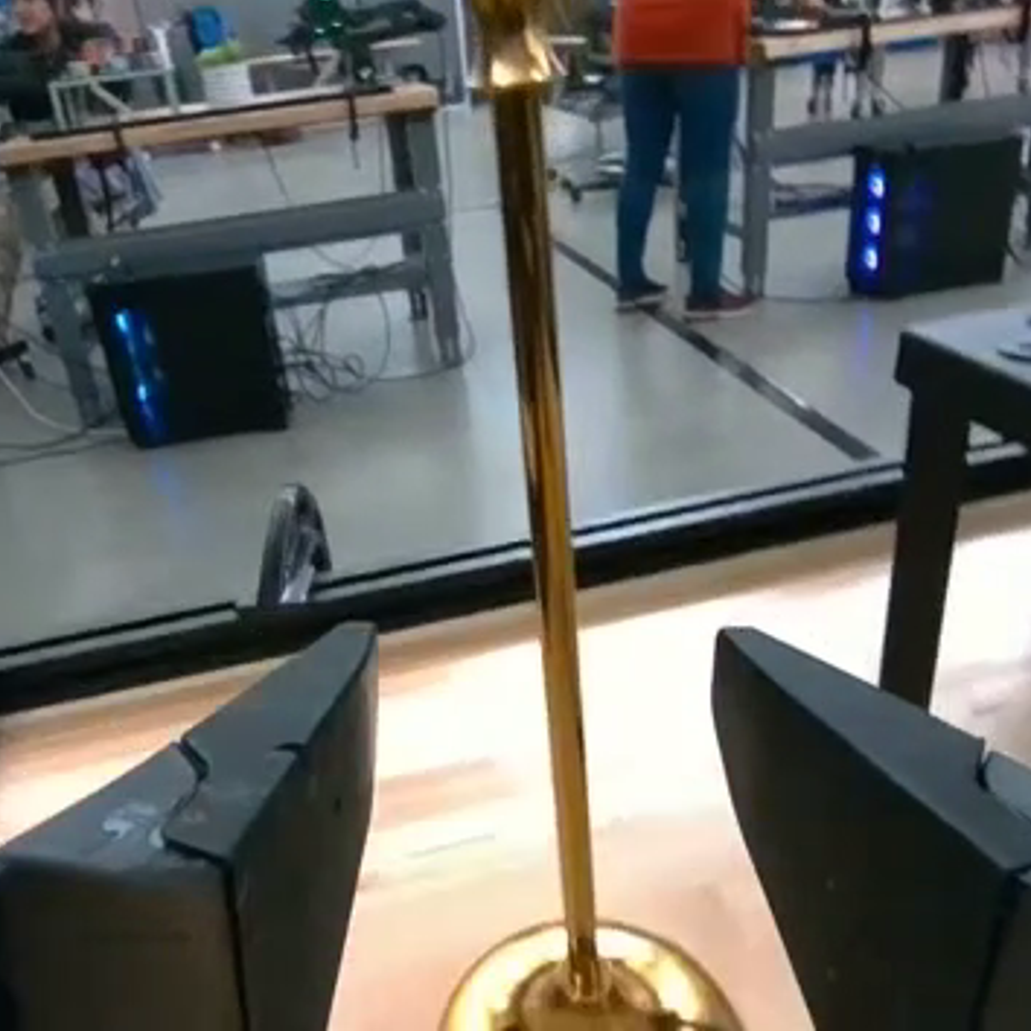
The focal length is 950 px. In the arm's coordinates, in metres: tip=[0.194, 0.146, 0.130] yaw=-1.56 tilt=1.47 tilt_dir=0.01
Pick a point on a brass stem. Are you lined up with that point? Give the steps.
Brass stem: at (534, 508)
Spot straight below the gripper: below the picture
Offset right in the picture ≈ 0.001 m
Offset up in the picture ≈ 0.039 m
Picture right, in the arm's axes = (cos(yaw), sin(yaw)) = (cos(-1.56), sin(-1.56)) = (0.011, -1.000)
Picture up, in the arm's axes = (-sin(yaw), cos(yaw)) = (1.000, 0.011)
Move = offset right · picture right + offset up · picture up = 0.001 · (0.011, -1.000) + 0.039 · (1.000, 0.011) = (0.039, -0.001) m
Goal = tip + move = (0.194, 0.146) + (0.039, -0.001) = (0.233, 0.145) m
Length of the move = √(0.039² + (-0.001)²) = 0.039 m
Lined up (within 0.02 m)? 0.039 ≥ 0.02, so no
